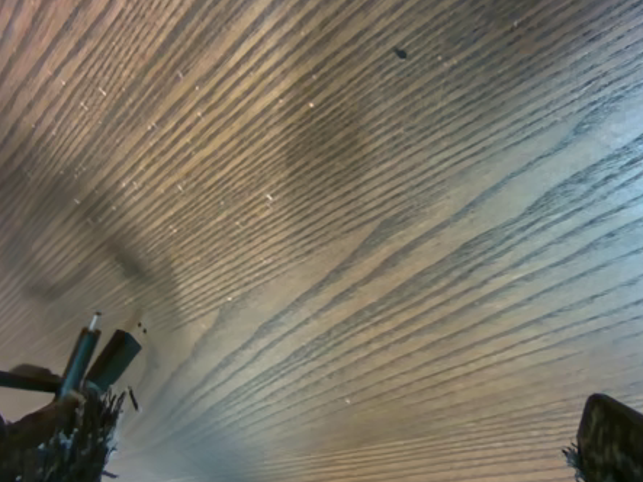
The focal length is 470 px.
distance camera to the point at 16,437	71 mm.
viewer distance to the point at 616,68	113 mm.
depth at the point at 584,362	175 mm.
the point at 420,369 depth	210 mm.
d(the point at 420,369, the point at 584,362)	68 mm.
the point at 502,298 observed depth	170 mm.
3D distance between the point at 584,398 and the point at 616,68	136 mm.
